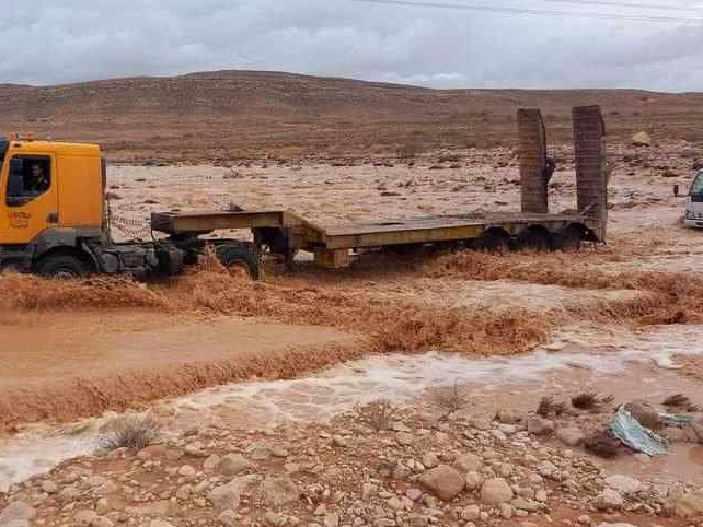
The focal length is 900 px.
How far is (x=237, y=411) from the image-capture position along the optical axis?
10.1m

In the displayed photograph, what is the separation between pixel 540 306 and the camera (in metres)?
15.6

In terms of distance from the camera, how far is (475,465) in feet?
24.3

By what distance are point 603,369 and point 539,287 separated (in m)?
5.11

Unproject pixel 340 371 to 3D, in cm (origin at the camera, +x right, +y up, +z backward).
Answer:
(-16, -144, -1202)

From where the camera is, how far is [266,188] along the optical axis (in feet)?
118

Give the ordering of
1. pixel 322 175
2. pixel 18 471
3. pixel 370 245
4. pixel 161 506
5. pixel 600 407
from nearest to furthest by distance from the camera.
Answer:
pixel 161 506 < pixel 18 471 < pixel 600 407 < pixel 370 245 < pixel 322 175

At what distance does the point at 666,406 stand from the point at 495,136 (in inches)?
2531

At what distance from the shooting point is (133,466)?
7291mm

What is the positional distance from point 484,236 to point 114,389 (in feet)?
36.6

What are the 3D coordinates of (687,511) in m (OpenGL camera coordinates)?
(2.52, -1.87, -6.94)

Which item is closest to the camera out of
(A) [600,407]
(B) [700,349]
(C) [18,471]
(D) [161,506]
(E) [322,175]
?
(D) [161,506]

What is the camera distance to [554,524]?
6.72m

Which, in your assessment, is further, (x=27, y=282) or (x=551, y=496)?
(x=27, y=282)

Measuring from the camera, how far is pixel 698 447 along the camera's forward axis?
899 centimetres

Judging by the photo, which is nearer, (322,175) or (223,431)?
(223,431)

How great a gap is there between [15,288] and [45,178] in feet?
5.96

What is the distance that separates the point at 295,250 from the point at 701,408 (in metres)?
8.71

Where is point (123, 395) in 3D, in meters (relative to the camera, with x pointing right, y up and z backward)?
(-2.73, -1.58, -10.52)

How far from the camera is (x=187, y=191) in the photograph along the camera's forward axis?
3412 cm

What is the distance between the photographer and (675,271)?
61.5 feet

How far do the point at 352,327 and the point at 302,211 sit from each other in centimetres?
1419

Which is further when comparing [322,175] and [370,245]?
[322,175]
